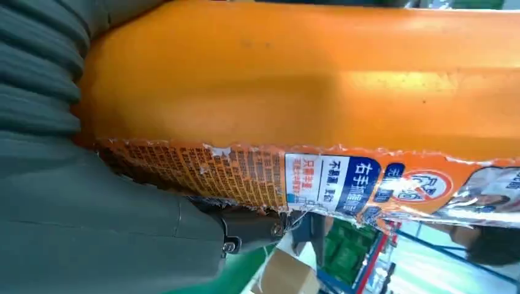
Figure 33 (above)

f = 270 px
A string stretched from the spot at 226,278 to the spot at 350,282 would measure 8.0ft.
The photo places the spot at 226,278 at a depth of 2.1ft.
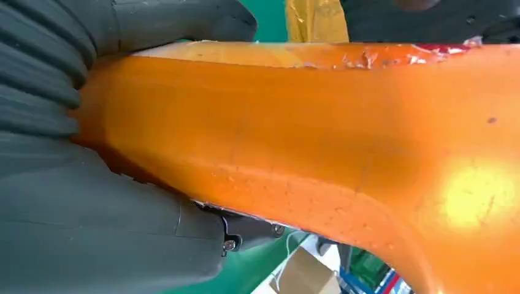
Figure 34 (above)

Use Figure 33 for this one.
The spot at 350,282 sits 8.6ft from the camera.
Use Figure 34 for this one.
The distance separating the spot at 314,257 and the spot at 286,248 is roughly 0.4ft.
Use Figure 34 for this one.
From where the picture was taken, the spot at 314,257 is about 2.6ft away.
